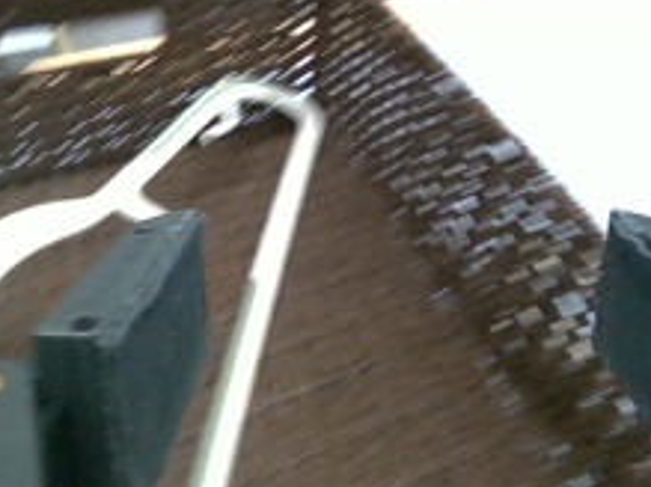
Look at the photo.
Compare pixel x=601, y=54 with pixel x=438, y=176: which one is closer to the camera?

Looks like pixel x=438, y=176.

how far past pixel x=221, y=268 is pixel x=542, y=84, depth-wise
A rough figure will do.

0.13 m more distance.

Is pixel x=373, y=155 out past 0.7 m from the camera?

No

